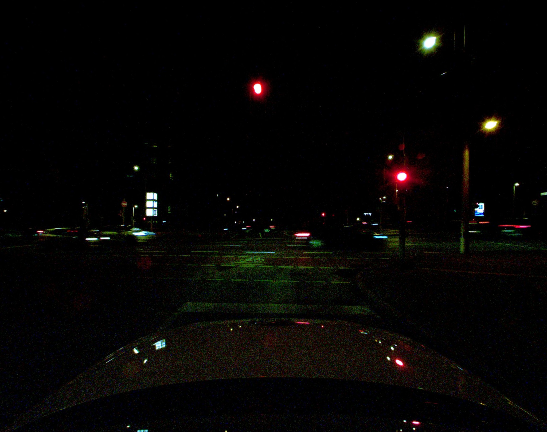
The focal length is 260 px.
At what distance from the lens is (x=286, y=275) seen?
7.49 m

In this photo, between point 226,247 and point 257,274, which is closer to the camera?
point 257,274

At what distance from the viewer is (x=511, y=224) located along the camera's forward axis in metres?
17.9

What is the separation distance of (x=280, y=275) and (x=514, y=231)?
18.6 meters

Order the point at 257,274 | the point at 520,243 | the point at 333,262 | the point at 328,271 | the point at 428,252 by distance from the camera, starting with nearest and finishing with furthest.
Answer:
the point at 257,274 < the point at 328,271 < the point at 333,262 < the point at 428,252 < the point at 520,243

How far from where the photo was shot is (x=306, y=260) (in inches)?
414

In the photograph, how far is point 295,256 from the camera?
1160 centimetres

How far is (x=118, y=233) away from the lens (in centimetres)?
1887

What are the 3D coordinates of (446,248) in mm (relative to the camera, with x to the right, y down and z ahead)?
(9479, 1741, 14449)

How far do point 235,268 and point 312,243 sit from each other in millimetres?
7117

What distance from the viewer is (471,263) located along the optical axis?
867 centimetres

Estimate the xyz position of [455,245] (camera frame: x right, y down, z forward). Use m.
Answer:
(10.66, 1.72, 15.52)

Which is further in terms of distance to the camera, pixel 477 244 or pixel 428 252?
pixel 477 244

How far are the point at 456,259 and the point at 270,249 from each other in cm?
847

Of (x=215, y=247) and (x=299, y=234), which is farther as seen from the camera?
(x=215, y=247)

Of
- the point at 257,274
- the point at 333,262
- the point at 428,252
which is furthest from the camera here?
the point at 428,252

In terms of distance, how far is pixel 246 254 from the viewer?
12.3 meters

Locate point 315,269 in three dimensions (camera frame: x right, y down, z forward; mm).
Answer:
(1350, 1741, 8552)

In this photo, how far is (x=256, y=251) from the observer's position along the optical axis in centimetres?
1371

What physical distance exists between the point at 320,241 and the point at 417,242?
7.29 metres

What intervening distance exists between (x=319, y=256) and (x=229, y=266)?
4434 mm

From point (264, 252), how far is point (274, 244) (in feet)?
13.8

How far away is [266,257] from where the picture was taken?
37.1 ft
